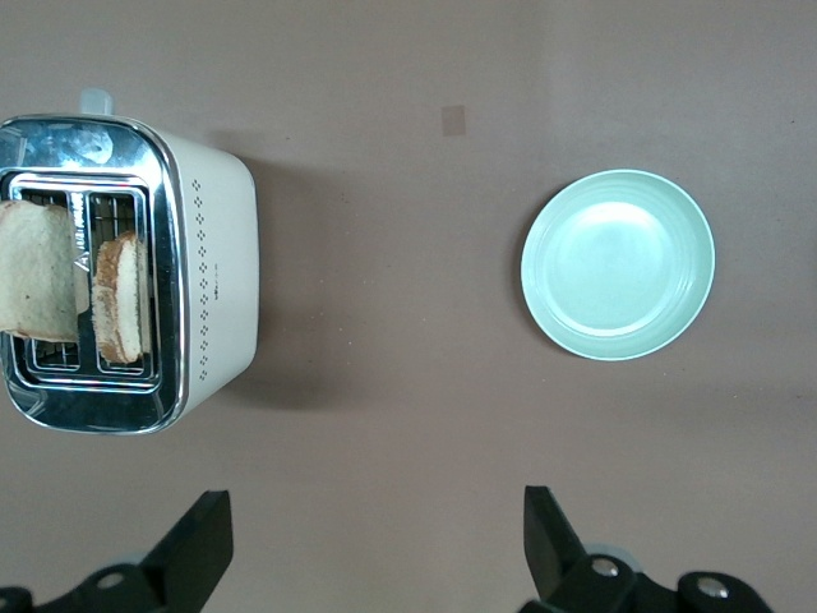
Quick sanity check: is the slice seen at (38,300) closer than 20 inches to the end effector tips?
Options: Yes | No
Yes
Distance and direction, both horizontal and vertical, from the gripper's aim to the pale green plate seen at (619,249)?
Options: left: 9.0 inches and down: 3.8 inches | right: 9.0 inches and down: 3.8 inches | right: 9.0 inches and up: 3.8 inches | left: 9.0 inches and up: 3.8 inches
right: 9.0 inches and up: 3.8 inches
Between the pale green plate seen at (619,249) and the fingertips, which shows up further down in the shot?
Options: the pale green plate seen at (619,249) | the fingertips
the fingertips
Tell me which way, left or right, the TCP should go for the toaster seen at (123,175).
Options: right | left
left
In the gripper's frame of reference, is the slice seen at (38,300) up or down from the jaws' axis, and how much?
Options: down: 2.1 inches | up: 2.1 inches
up: 2.1 inches
